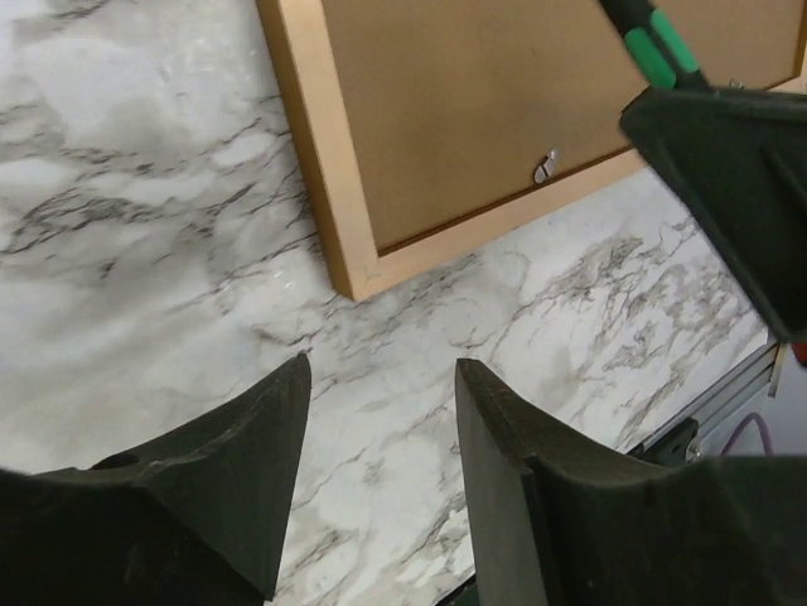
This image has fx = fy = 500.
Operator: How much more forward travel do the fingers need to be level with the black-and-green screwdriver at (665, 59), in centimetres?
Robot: 6.4 centimetres
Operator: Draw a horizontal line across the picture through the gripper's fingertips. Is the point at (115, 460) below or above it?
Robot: below
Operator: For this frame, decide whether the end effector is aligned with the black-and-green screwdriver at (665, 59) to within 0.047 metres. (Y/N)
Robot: N
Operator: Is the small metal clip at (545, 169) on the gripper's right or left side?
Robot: right
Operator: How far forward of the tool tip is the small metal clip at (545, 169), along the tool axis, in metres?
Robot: 0.137 metres
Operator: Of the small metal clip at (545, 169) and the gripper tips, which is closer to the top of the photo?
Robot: the small metal clip at (545, 169)
